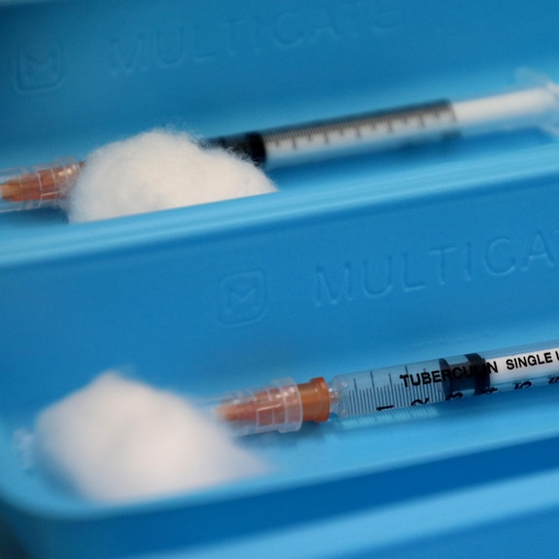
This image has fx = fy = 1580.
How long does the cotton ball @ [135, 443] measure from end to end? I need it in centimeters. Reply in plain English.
From one end to the other, the cotton ball @ [135, 443] is roughly 3.7 cm.
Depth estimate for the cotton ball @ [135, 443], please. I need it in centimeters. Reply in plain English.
The scene depth at the cotton ball @ [135, 443] is 25.2 cm.
